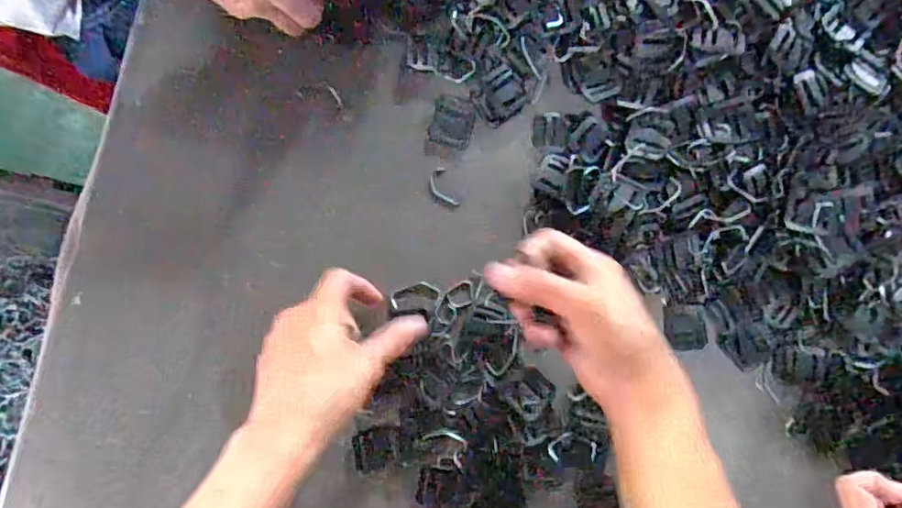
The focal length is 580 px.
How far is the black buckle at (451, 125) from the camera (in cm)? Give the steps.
Edge pixels: (459, 96), (445, 146)
True size ~ 3.9 cm
Apparent size = sqrt((459 - 445)**2 + (146 - 96)**2) = 52 px
Depth = focal length * true size / apparent size = 580 * 3.9 / 52 = 43.5 cm
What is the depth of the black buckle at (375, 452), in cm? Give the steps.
Edge pixels: (375, 425), (375, 471)
True size ~ 3.3 cm
Apparent size = 471 - 425 = 46 px
Depth = focal length * true size / apparent size = 580 * 3.3 / 46 = 41.6 cm
